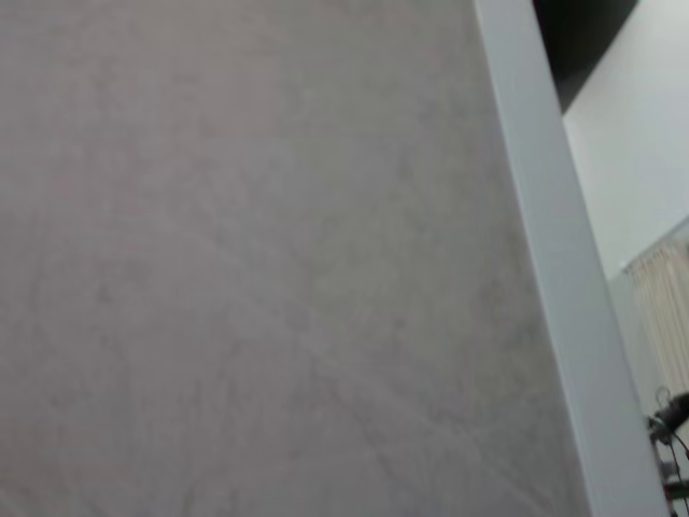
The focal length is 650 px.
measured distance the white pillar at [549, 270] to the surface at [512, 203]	7.9 cm
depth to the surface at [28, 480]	52.0 cm
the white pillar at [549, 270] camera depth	60.3 cm
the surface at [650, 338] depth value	232.8 cm
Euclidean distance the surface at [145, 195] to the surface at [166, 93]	12.6 cm
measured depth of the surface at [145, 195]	63.7 cm
